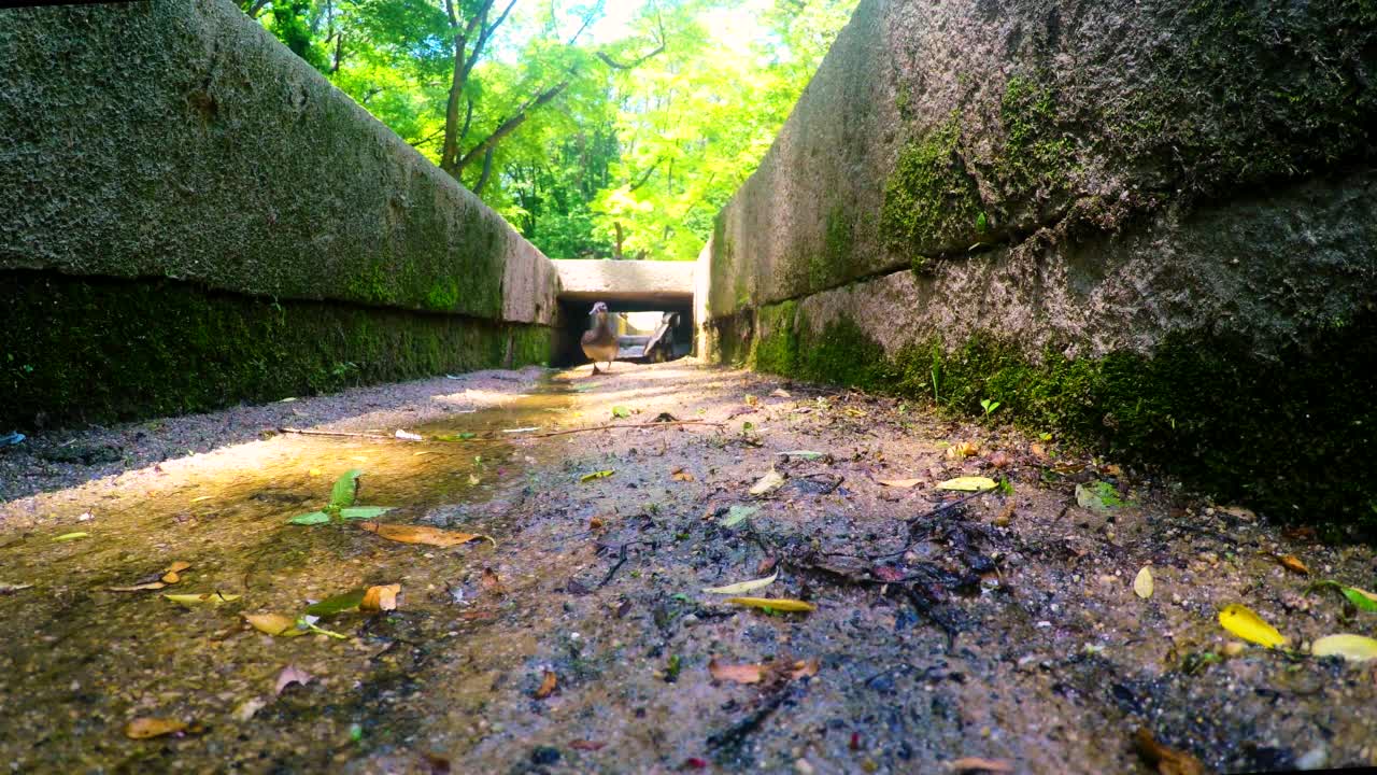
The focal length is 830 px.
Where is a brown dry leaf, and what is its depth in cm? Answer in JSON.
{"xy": [423, 534], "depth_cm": 50.4}
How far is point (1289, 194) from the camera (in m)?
0.439
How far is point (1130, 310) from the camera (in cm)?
52.0
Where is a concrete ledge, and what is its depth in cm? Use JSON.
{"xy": [628, 283], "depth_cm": 321.7}
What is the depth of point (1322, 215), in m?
0.428
